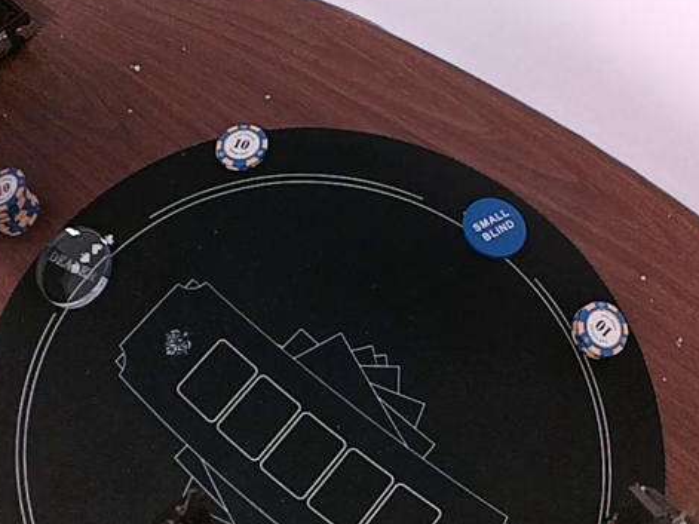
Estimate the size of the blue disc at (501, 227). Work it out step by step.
Physical size ≈ 4.8 cm
Edge pixels: (463, 227), (526, 227)
Size in pixels = 526 - 463 = 63 px
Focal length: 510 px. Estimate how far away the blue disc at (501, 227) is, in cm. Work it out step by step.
Distance = focal length · physical size / size in pixels = 510 · 4.8 / 63 = 38.9 cm
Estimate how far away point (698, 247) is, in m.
0.395
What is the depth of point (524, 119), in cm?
42.5
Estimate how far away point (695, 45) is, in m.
0.313
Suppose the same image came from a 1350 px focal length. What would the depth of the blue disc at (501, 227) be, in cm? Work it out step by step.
Distance = focal length · physical size / size in pixels = 1350 · 4.8 / 63 = 102.9 cm
